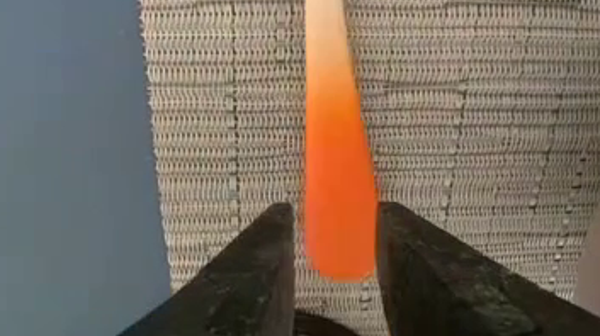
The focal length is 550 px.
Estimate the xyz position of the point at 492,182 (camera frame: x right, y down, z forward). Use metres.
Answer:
(0.048, 0.003, 0.139)

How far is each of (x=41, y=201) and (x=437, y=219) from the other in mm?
97

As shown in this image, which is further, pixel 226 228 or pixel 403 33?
pixel 226 228

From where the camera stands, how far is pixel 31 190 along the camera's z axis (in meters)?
0.128

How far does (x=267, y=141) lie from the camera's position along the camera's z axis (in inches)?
5.04

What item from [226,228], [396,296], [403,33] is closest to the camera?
[396,296]

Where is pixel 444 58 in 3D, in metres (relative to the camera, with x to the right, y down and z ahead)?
(0.032, -0.024, 0.121)

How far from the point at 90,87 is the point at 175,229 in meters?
0.041

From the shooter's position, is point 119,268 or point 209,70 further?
point 119,268

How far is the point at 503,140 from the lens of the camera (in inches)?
5.24

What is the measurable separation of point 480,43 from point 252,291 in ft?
0.264

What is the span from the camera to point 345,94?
12.0cm

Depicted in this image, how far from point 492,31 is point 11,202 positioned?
0.117 m

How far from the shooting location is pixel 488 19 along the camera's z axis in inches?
4.63

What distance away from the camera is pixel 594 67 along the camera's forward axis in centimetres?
12.6

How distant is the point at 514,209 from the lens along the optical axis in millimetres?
144

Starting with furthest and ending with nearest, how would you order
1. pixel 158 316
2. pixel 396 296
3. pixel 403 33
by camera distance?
1. pixel 403 33
2. pixel 396 296
3. pixel 158 316

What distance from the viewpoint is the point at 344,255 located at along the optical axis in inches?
5.55

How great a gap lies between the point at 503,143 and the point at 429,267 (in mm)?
68

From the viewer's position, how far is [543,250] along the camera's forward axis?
15.1 centimetres

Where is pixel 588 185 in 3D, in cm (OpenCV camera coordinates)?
(7.3, 0.4, 14.2)

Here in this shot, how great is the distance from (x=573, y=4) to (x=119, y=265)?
0.123 m
